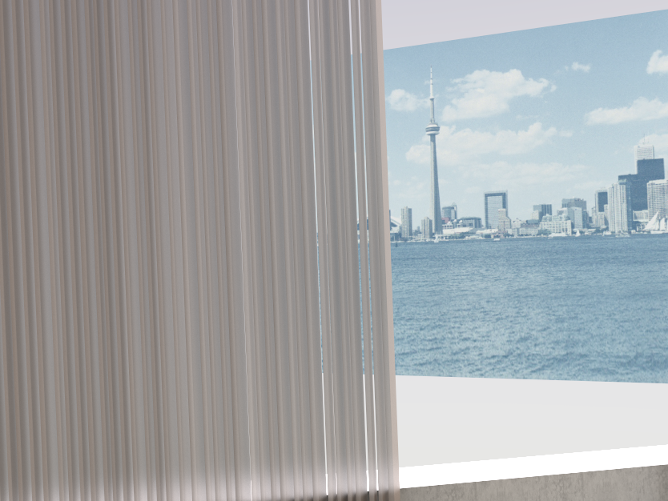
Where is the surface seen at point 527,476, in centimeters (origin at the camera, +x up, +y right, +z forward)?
(-67, 57, 211)

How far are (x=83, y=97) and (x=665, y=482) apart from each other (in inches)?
79.7

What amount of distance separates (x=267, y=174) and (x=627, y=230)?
2945 cm

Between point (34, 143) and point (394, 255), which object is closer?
point (34, 143)

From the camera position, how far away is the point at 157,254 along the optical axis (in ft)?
6.06

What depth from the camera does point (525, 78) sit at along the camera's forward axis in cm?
3008

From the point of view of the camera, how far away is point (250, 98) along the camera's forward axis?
74.4 inches

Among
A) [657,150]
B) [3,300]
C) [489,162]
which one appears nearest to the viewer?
[3,300]

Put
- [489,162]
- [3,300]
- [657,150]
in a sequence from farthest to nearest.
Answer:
[489,162] > [657,150] > [3,300]

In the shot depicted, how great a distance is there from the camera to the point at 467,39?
101 ft

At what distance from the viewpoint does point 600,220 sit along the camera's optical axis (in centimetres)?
2918

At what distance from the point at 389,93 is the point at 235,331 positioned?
1228 inches

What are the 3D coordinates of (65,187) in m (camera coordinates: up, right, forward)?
(0.16, -0.70, 1.82)

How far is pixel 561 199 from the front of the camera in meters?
29.7

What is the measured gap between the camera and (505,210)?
30437 millimetres

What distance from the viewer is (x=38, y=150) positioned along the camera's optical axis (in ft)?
5.92

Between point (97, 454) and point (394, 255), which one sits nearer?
point (97, 454)

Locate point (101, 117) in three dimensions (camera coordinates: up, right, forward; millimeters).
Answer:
(344, -601, 1819)

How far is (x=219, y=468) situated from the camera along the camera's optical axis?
1875 mm

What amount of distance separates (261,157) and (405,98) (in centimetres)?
3082

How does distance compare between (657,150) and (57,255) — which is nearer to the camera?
(57,255)

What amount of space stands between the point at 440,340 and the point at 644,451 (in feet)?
97.0

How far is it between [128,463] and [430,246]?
30113 millimetres
